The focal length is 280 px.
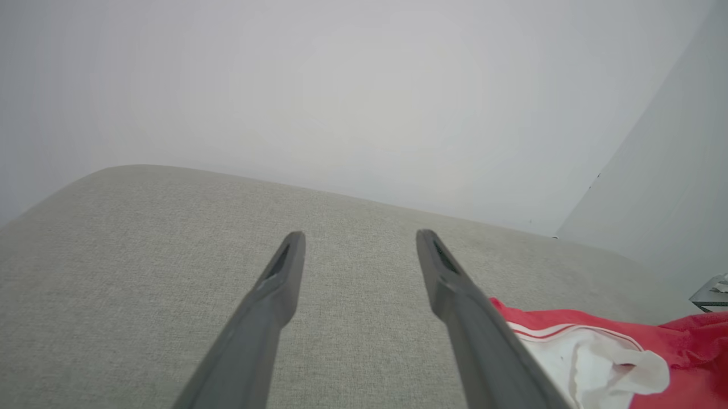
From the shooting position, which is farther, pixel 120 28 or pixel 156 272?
pixel 120 28

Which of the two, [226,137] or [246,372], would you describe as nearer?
[246,372]

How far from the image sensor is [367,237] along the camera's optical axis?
0.365m

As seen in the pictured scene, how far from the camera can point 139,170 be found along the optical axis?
0.400 meters

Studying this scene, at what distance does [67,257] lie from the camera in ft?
0.798

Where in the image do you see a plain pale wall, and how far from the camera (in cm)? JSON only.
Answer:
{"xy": [342, 86], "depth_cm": 55.0}

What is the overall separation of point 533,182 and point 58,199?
898mm

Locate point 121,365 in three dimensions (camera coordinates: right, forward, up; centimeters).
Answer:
(-16.3, 18.1, -11.3)

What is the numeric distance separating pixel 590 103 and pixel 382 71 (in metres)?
0.487

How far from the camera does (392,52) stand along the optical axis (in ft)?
1.723

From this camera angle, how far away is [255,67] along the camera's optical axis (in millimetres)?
517

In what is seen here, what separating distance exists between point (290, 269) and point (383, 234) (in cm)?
29.1

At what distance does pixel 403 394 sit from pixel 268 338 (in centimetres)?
18.8

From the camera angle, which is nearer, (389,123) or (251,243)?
(251,243)

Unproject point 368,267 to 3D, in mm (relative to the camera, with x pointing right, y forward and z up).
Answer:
(6, 318, -79)

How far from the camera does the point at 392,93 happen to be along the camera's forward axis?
56.7 cm

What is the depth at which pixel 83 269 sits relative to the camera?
236mm

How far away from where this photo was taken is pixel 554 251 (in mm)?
436
